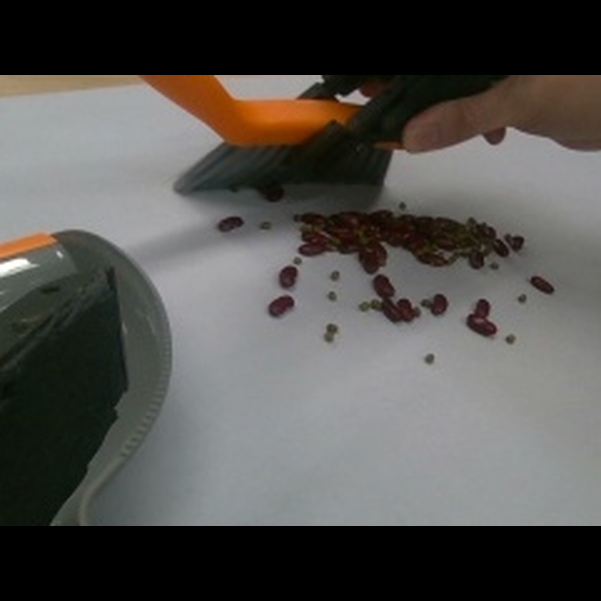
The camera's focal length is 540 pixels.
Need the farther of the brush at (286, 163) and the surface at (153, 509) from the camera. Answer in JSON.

{"answer": "brush at (286, 163)"}

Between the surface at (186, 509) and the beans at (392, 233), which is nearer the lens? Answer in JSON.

{"answer": "surface at (186, 509)"}

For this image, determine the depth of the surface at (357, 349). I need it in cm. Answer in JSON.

{"answer_cm": 24.3}

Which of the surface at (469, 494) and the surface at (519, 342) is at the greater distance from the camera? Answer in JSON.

{"answer": "surface at (519, 342)"}

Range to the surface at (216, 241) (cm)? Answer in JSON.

{"answer_cm": 28.7}

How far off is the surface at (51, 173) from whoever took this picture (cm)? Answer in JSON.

{"answer_cm": 30.4}

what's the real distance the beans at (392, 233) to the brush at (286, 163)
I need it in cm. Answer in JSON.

{"answer_cm": 7.8}

